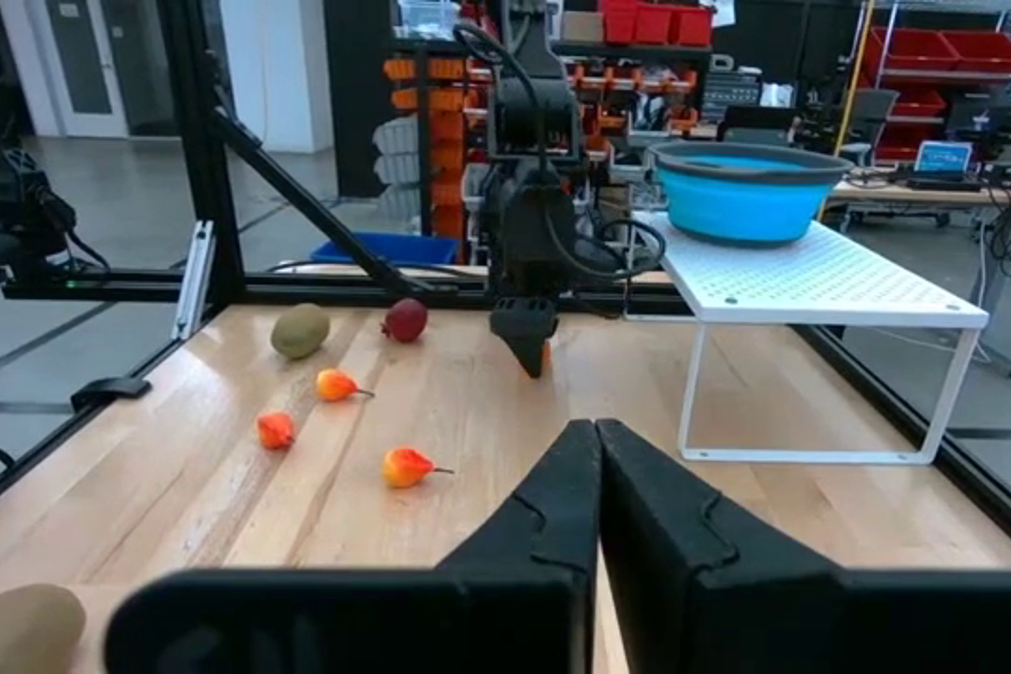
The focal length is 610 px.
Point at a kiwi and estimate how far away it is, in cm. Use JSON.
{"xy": [15, 637], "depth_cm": 28.2}
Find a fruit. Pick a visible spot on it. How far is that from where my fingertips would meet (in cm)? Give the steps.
Where the fingertips would meet: at (591, 444), depth: about 10.9 cm
Fruit: at (302, 324), depth: about 63.6 cm
Forward = object depth - fingertip depth = 63.6 - 10.9 = 52.7 cm
Right of the fingertips: about -25.3 cm
Down from the fingertips: about -3.6 cm
Straight-line distance = sqrt(forward^2 + right^2 + down^2) = sqrt(52.7^2 + (-25.3)^2 + (-3.6)^2) = 58.6 cm
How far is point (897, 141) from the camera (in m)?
3.911
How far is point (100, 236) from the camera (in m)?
3.447
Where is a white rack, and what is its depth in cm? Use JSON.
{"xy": [815, 281], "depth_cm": 50.1}
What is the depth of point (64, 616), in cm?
30.4
